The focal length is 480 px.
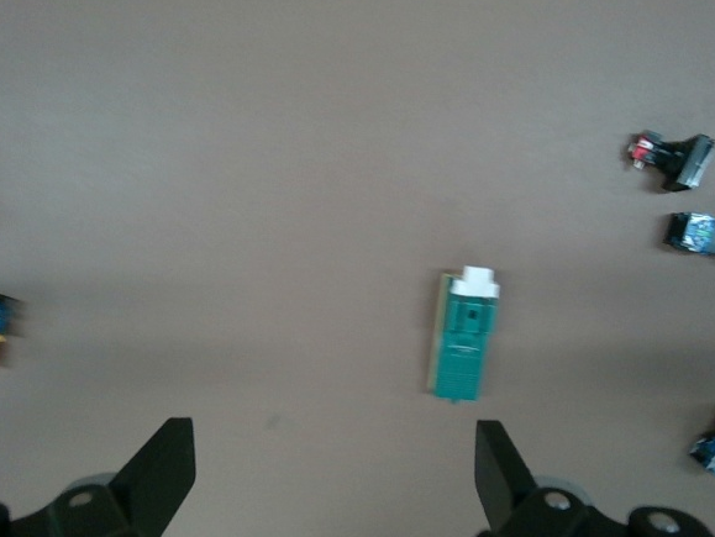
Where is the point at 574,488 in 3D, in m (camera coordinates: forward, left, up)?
(0.511, -0.235, -0.238)

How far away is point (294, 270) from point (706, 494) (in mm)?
506

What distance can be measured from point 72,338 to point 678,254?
2.047 ft

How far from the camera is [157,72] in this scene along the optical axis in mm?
456

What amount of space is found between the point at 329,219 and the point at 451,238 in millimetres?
123

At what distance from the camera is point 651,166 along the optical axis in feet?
1.537

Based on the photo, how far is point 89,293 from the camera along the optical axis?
482mm

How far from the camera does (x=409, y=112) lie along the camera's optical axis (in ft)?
1.516

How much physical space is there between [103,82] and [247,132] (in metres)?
0.145

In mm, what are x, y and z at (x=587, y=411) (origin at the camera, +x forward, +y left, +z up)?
(500, -243, -152)

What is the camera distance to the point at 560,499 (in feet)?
0.335

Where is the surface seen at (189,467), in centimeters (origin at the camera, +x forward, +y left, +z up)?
(15.2, 5.3, -6.3)

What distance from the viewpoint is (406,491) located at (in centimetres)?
51.0

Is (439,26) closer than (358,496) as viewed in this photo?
Yes

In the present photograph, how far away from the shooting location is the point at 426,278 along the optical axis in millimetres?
482

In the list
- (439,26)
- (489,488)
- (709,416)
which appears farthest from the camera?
(709,416)

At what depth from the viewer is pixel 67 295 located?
0.482 meters

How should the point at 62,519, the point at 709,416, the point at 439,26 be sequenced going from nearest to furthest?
the point at 62,519 < the point at 439,26 < the point at 709,416

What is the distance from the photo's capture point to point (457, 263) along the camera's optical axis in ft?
1.577

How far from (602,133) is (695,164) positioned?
0.285 ft

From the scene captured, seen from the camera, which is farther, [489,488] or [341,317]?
[341,317]

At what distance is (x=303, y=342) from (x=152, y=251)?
176mm

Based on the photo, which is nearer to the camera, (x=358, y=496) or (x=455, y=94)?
(x=455, y=94)
